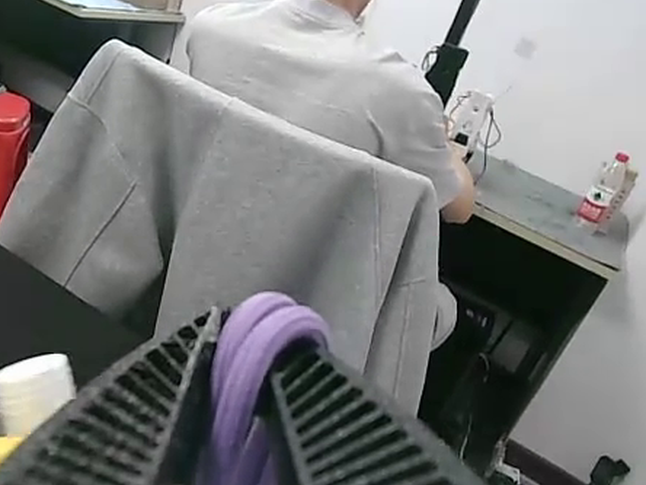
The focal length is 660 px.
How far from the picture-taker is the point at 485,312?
1969 mm

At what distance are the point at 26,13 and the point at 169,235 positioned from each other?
1.99m

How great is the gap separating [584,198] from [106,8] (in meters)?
1.62

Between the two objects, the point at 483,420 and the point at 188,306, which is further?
the point at 483,420

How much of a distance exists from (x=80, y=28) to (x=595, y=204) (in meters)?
1.88

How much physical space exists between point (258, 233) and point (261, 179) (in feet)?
0.23

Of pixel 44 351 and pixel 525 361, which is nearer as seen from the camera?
pixel 44 351

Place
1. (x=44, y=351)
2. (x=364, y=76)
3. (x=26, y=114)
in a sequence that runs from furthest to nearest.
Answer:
(x=26, y=114), (x=364, y=76), (x=44, y=351)

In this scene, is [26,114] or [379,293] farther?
[26,114]

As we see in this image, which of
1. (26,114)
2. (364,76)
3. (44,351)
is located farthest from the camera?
(26,114)

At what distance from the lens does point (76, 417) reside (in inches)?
3.69

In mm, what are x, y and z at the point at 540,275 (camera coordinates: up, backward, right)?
(-96, -1991, 633)

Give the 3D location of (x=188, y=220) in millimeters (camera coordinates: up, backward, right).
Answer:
(28, -843, -174)

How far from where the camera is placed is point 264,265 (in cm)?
83.4

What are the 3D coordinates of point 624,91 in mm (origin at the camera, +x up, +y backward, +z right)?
(441, -1968, 874)

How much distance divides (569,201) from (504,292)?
1.111ft

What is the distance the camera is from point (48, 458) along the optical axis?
0.09 meters

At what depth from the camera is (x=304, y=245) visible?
0.82 meters

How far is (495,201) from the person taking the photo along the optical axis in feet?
5.95

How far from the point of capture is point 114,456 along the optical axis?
0.09 meters

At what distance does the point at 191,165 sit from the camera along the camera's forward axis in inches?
32.88

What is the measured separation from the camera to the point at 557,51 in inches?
78.89

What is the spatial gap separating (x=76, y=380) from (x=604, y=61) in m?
1.83
